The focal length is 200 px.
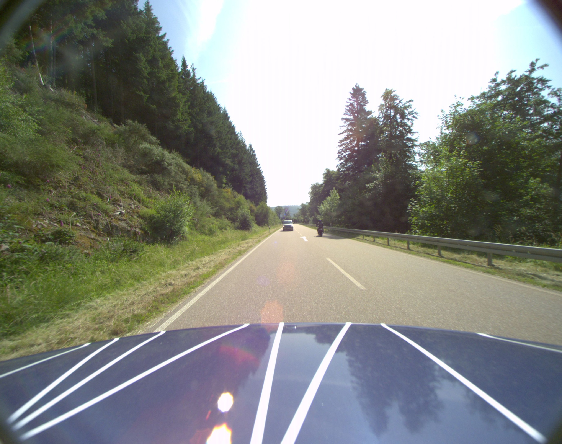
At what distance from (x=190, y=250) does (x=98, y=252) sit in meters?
3.38

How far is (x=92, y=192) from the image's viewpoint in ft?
34.1

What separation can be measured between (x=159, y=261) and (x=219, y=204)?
20736 mm

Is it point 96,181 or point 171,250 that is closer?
point 171,250

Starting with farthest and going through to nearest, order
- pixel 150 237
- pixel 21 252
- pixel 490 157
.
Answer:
1. pixel 490 157
2. pixel 150 237
3. pixel 21 252

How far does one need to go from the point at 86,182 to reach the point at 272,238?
1432 cm

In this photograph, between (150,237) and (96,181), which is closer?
(150,237)

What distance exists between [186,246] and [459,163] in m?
16.4

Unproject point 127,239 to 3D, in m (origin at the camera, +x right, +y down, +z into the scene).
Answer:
(-7.39, 0.72, 9.42)

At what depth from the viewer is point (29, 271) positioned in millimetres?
4360

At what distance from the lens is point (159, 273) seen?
6614mm

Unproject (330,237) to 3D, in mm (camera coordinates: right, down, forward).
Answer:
(4910, 1335, 19916)

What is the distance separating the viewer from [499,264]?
23.3 ft

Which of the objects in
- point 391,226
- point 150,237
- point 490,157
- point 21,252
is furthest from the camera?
point 391,226

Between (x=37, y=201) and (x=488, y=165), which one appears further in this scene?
(x=488, y=165)

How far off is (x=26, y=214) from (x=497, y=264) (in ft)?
52.5

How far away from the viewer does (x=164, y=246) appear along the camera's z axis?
1059cm

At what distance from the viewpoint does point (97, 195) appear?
10640mm

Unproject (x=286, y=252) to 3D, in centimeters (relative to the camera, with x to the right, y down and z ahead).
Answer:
(24, 155, 1084)

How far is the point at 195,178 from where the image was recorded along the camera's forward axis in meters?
22.3

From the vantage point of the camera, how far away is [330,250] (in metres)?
11.2

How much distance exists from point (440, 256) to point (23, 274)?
41.5 ft

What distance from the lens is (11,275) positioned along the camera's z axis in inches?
169
